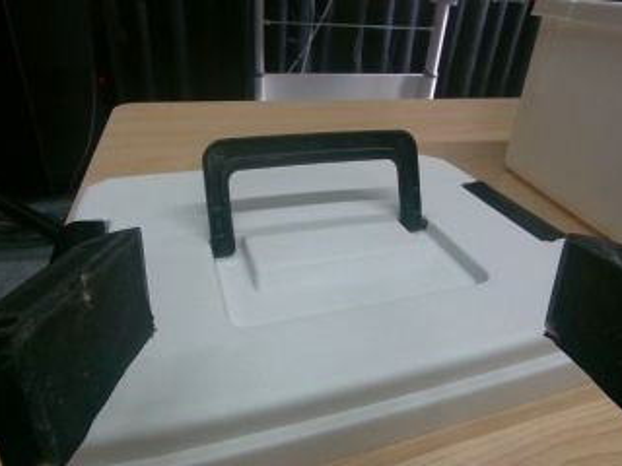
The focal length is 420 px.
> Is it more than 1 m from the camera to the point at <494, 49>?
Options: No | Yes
Yes
